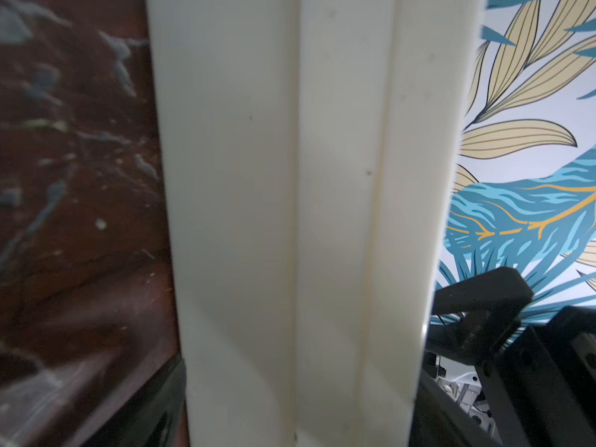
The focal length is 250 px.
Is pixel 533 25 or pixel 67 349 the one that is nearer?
pixel 67 349

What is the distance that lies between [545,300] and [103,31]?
860 millimetres

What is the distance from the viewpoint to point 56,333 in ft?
0.214

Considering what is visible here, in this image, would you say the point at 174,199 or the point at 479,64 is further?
the point at 479,64

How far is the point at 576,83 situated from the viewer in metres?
0.483

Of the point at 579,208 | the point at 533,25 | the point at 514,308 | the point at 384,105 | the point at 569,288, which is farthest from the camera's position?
the point at 569,288

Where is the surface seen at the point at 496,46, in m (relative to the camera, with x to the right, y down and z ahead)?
(0.389, -0.326, 0.512)

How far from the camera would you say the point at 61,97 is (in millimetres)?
58

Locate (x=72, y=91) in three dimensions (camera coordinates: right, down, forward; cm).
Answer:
(-5.7, -3.1, 6.0)

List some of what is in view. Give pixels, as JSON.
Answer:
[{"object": "dispenser", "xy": [278, 194]}]

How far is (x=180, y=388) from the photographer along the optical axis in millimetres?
88

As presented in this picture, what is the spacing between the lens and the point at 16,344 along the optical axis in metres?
0.058

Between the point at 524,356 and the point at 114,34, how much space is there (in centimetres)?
21.5

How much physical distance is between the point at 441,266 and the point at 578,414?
635mm

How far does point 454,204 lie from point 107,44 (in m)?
0.710

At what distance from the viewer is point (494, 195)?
0.589 meters

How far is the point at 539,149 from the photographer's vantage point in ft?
1.748

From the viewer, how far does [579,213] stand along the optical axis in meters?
0.538
